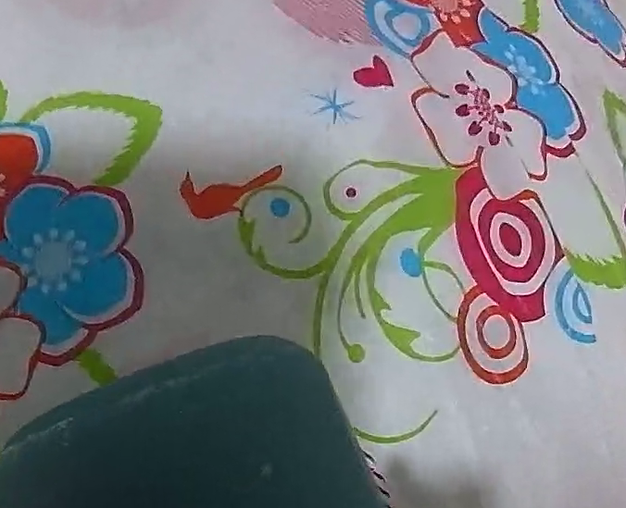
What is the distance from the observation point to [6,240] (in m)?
0.122

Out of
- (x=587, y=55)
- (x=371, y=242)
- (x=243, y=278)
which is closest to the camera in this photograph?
(x=243, y=278)

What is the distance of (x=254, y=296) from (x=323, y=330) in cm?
2.0

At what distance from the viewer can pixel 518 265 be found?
0.190 metres

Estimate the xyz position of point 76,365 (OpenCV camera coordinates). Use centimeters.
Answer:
(-5.3, 2.4, 11.9)

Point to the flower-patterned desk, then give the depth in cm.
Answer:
(128, 14), 16.3 cm

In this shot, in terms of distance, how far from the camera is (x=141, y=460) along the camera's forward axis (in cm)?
7.2

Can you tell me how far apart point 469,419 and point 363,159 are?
84 millimetres

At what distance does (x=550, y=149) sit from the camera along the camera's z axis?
0.226 meters

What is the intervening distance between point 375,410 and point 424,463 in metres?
0.021

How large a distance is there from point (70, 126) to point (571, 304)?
17.7cm

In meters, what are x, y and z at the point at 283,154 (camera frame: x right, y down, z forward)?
(-0.008, -0.029, 0.164)

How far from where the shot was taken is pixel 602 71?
11.30 inches

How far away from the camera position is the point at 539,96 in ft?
0.783

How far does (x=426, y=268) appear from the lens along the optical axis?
0.171 m

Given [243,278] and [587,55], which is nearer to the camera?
[243,278]

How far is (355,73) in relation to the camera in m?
0.190

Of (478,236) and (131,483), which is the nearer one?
(131,483)
